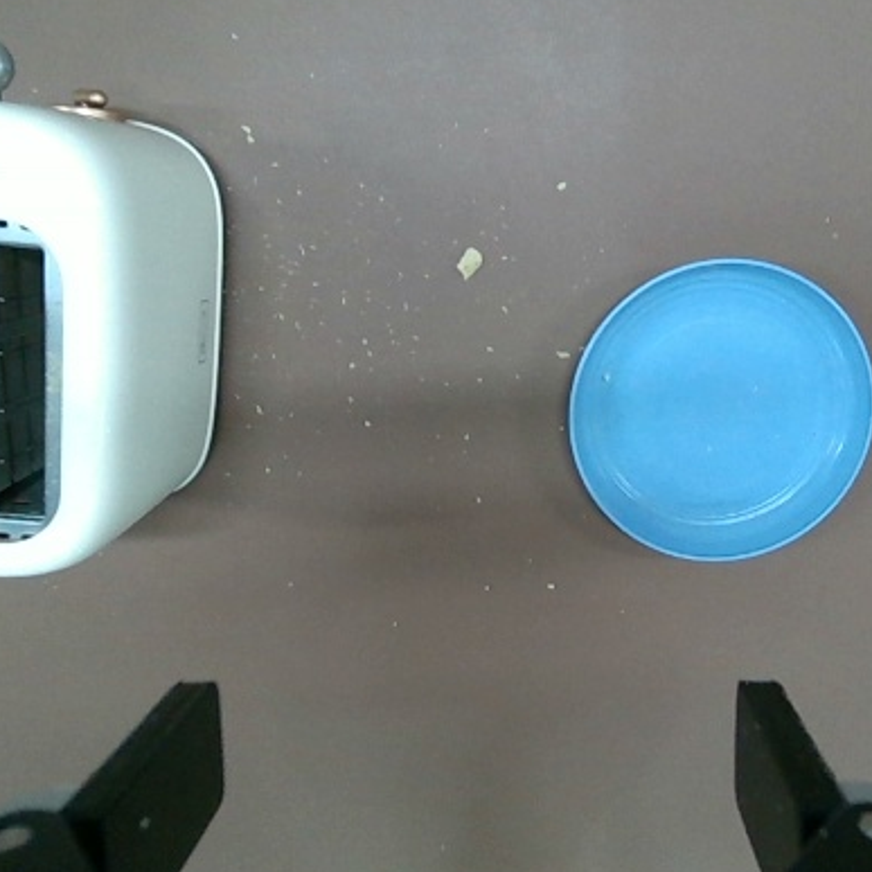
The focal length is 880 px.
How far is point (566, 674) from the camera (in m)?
0.610
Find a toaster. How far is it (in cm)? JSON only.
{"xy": [75, 215], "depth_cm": 38.4}
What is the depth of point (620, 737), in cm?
62.1
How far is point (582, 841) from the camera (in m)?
0.635
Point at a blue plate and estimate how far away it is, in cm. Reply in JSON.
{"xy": [722, 399], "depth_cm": 57.5}
